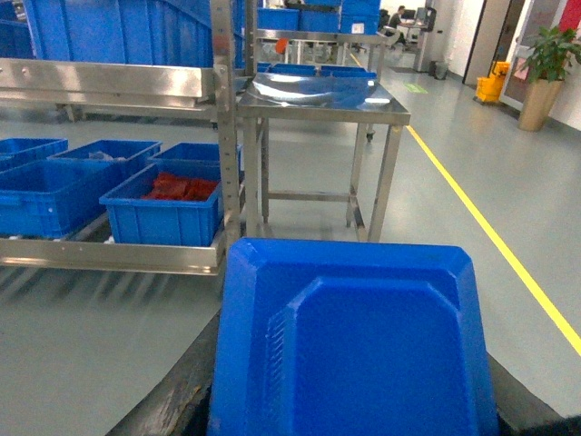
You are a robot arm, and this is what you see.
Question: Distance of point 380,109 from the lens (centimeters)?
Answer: 118.4 cm

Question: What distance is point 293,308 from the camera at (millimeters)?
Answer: 61 mm

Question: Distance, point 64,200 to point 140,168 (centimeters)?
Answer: 50.9 cm

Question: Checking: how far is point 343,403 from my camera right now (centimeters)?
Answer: 6.3 cm

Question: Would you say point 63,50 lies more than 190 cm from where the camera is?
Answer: No

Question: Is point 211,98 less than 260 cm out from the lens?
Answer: Yes

